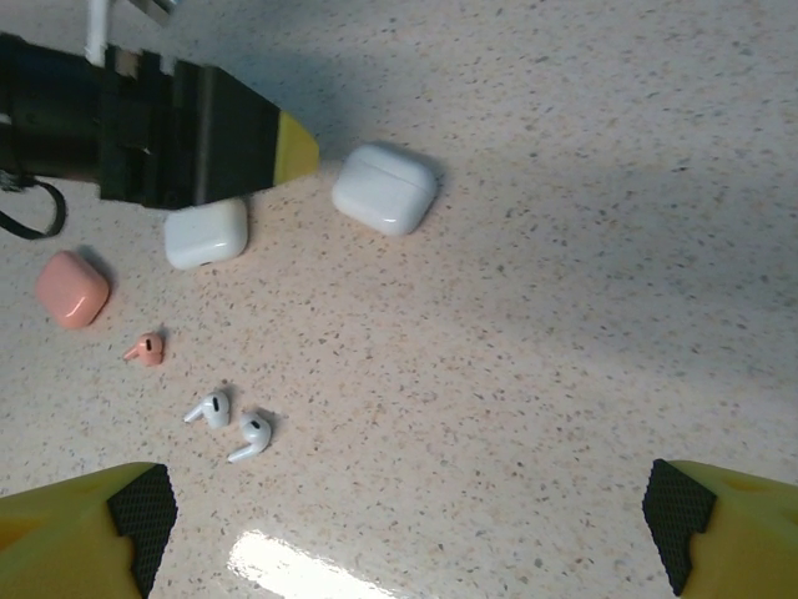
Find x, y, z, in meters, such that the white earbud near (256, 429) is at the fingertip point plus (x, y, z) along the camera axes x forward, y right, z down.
[0.182, -0.083, 0.036]
